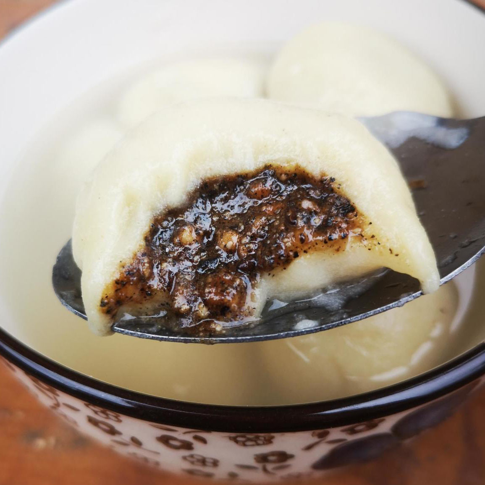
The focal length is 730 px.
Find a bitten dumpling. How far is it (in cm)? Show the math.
Position in the image: (241, 212)
Endpoints: (72, 235), (410, 195)
Span in pixels = sqrt((410 - 72)^2 + (235 - 195)^2) = 340 px
Real span ≈ 4.2 cm
Depth = focal length * real span / span in pixels = 730 * 4.2 / 340 = 9.0 cm
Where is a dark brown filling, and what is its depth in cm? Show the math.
Position in the image: (230, 244)
Endpoints: (102, 308), (335, 192)
Span in pixels = sqrt((335 - 102)^2 + (308 - 192)^2) = 260 px
Real span ≈ 3.2 cm
Depth = focal length * real span / span in pixels = 730 * 3.2 / 260 = 9.0 cm
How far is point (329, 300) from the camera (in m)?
0.093
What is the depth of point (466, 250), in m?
0.093
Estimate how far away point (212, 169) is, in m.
0.092
